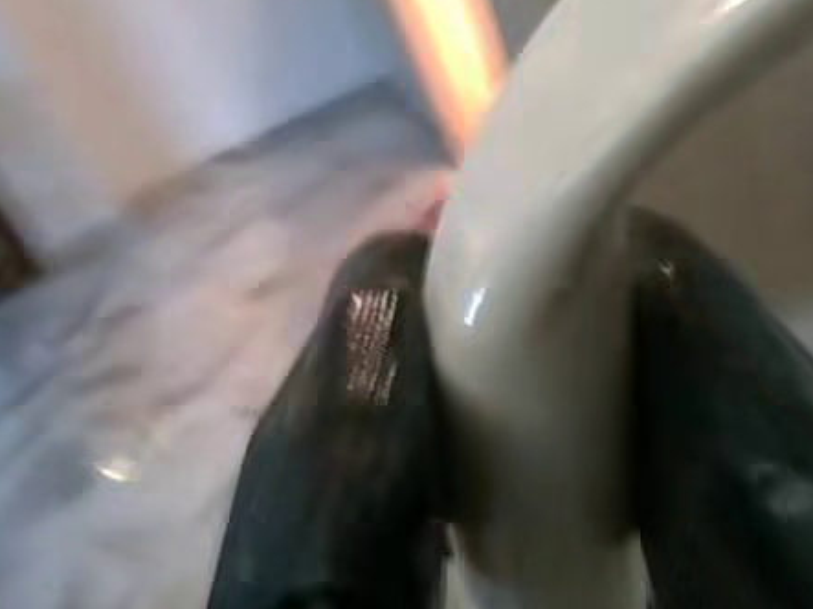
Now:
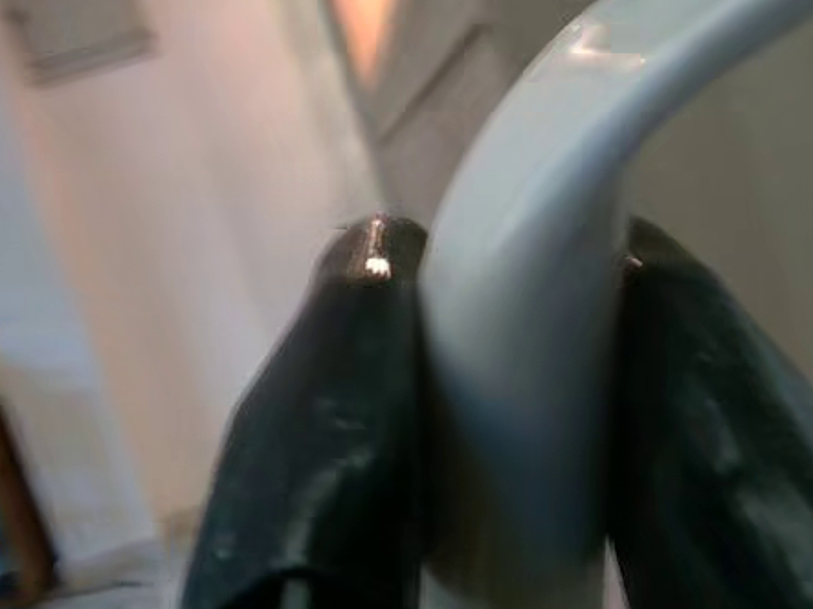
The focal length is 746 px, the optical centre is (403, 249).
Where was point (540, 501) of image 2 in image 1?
on the gripper
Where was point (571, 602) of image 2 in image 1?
on the gripper
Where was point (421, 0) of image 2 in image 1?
out of view
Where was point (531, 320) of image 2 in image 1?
moved
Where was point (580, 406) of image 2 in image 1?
on the gripper
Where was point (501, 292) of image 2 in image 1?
moved
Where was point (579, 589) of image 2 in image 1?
on the gripper
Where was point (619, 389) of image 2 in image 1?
on the gripper
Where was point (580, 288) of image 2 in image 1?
on the gripper
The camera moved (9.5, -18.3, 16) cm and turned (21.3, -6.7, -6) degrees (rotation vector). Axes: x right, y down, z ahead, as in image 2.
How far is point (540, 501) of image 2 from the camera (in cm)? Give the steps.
Match in image 1: it moves with the camera, so can't triangulate
Depth by eye ≈ 6.9 cm
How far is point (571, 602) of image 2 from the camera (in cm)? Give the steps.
Match in image 1: it moves with the camera, so can't triangulate
Depth by eye ≈ 7.5 cm
